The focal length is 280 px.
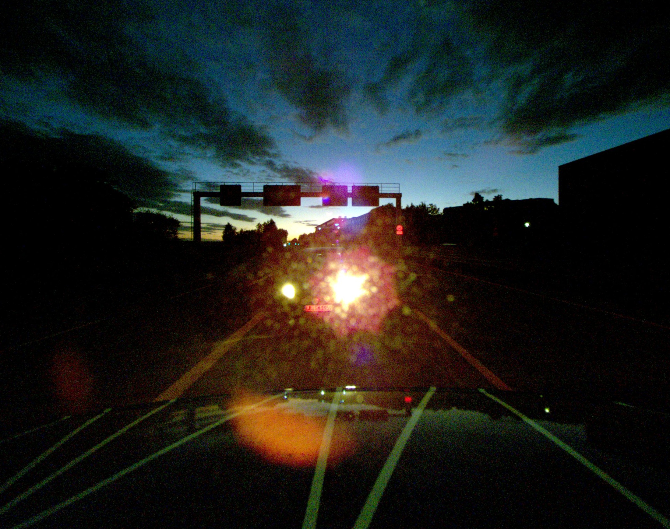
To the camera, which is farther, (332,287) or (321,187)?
(321,187)

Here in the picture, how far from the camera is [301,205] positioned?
29.9m

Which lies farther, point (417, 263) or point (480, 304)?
point (417, 263)

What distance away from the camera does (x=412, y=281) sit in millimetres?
11612

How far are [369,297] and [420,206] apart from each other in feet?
189

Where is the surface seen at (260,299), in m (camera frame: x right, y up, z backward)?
(-2.38, -1.11, -8.98)

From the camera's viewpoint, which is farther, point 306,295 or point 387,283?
point 387,283

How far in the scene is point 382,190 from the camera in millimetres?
29025

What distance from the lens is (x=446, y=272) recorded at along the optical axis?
14124mm

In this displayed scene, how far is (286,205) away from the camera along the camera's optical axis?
2990 centimetres

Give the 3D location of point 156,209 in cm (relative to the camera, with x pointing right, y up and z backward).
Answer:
(-1653, 511, -2580)

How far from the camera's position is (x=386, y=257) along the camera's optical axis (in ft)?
91.2

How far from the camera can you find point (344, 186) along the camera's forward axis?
98.0 ft

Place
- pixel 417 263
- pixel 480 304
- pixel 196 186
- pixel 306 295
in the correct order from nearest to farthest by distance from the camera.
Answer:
pixel 306 295
pixel 480 304
pixel 417 263
pixel 196 186

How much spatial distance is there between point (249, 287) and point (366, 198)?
21.0 meters

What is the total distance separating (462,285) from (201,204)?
27850mm

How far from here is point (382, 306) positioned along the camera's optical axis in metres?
7.33

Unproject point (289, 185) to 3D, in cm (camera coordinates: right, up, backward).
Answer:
(-498, 850, -2970)

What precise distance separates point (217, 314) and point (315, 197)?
24025 mm

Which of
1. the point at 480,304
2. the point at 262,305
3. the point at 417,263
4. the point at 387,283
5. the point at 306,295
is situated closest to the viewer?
the point at 306,295

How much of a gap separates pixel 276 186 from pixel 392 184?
12358mm

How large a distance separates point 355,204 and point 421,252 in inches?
508

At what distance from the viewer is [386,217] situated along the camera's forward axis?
70.6 m
